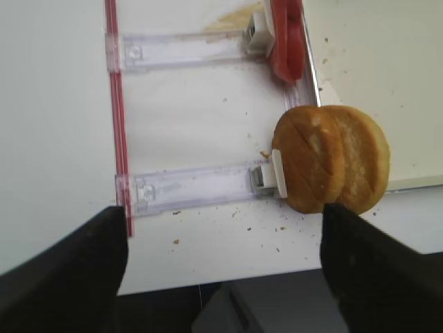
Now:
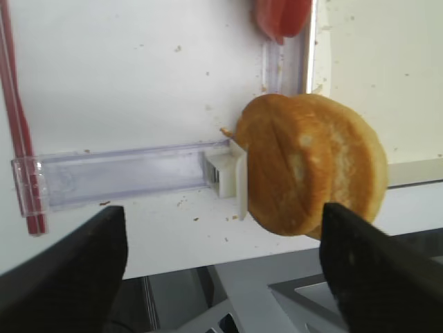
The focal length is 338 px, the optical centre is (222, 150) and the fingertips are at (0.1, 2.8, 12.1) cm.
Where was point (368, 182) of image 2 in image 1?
[372, 145]
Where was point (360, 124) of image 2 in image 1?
[355, 111]
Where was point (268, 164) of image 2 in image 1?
[296, 154]
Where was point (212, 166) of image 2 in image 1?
[256, 171]
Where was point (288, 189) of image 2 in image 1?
[313, 162]
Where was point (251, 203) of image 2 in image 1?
[291, 196]
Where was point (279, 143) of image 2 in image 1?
[301, 133]
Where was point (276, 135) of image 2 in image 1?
[297, 130]
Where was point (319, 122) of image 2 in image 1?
[325, 112]
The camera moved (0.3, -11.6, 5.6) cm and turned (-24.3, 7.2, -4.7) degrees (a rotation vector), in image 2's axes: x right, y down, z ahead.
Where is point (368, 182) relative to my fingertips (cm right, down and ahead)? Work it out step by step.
In image 1: (372, 145)
Lens distortion: small
With the camera's turn undone = (372, 145) rotated by (24.3, -7.2, 4.7) degrees = (340, 7)
Disparity in y = 7 - 182 = -175 px
Pixels from centre = 7 - 150 = -143 px
Depth = (focal length * move down - pixels from centre * move ahead) / disparity = (338 * (-11.6) - (-143) * 5.6) / (-175) = (-3920.8 - (-800.8)) / (-175) = -3120 / (-175) = 17.8 cm
Right of the camera = (x - centre x) * depth / focal length = (368 - 222) * 17.8 / 338 = 7.7 cm
Down from the camera = (y - centre y) * depth / focal length = (182 - 150) * 17.8 / 338 = 1.7 cm
Offset = (right, down, depth) - fingertips = (7.7, 1.7, 17.8) - (0.1, 2.8, 12.1) = (7.6, -1.1, 5.7) cm
Between the fingers? no
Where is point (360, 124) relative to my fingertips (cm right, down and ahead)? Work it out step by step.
In image 1: (355, 111)
Lens distortion: small
With the camera's turn undone = (355, 111) rotated by (24.3, -7.2, 4.7) degrees = (332, -35)
Disparity in y = -35 - 124 = -159 px
Pixels from centre = -35 - 150 = -185 px
Depth = (focal length * move down - pixels from centre * move ahead) / disparity = (338 * (-11.6) - (-185) * 5.6) / (-159) = (-3920.8 - (-1036)) / (-159) = -2884.8 / (-159) = 18.1 cm
Right of the camera = (x - centre x) * depth / focal length = (360 - 222) * 18.1 / 338 = 7.4 cm
Down from the camera = (y - centre y) * depth / focal length = (124 - 150) * 18.1 / 338 = -1.4 cm
Offset = (right, down, depth) - fingertips = (7.4, -1.4, 18.1) - (0.1, 2.8, 12.1) = (7.3, -4.2, 6.0) cm
Between the fingers? no
